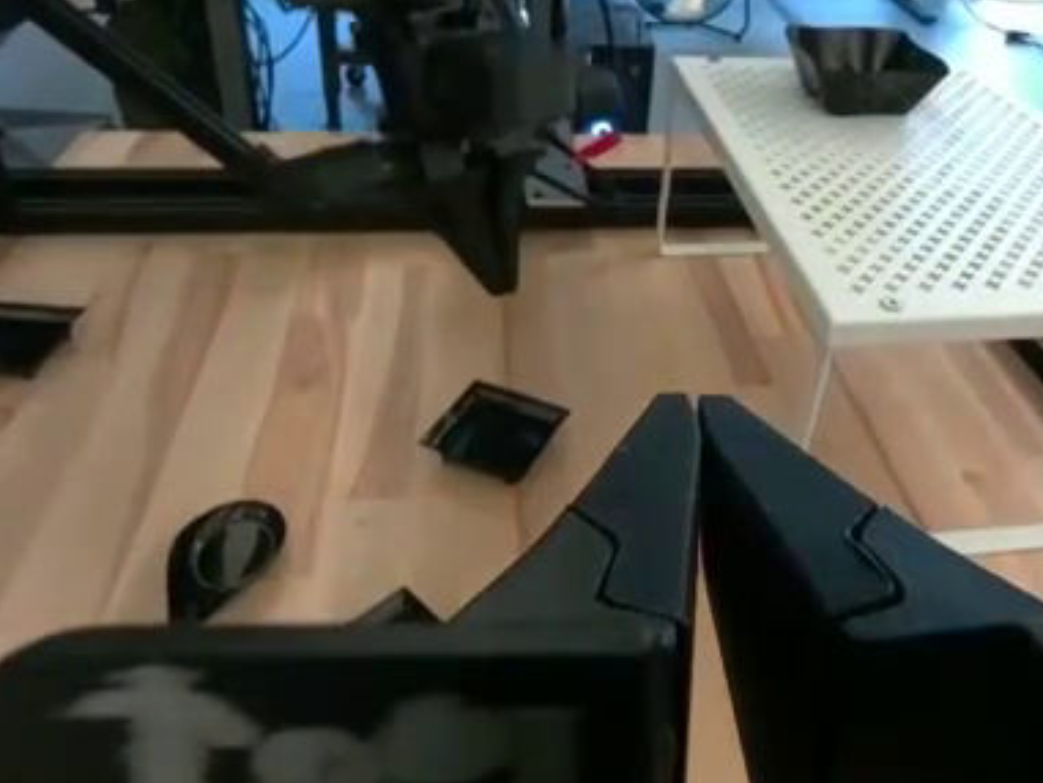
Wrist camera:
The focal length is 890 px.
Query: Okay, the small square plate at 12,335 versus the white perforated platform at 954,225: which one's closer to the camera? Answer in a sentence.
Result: The white perforated platform is nearer.
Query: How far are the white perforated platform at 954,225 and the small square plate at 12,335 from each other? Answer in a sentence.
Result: That's roughly 0.550 m.
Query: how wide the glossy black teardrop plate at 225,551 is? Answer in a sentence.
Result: I'd estimate 0.060 m.
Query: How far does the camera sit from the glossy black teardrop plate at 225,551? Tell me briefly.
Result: 0.415 m from the camera.
